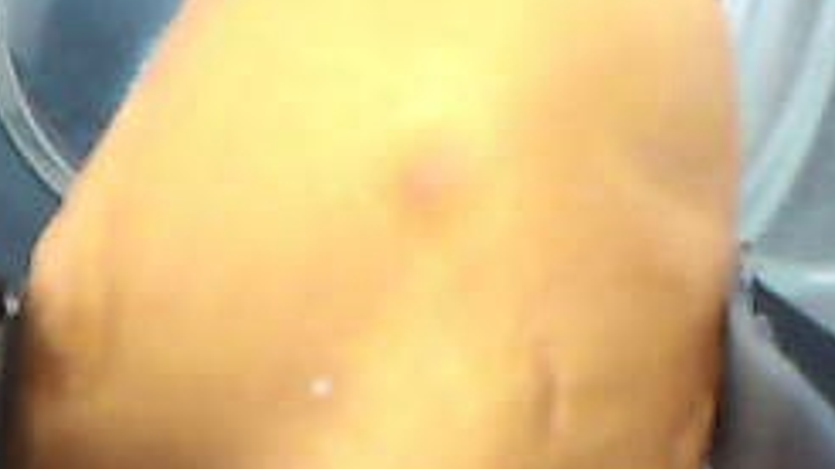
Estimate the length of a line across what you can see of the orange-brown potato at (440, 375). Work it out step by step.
True span ≈ 5.8 cm
Opposite edges: (28, 316), (710, 415)
Apparent span = √((710 - 28)² + (415 - 316)²) = 689 px
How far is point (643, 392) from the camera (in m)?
0.12
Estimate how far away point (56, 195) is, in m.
0.38
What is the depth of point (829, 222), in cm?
40.1
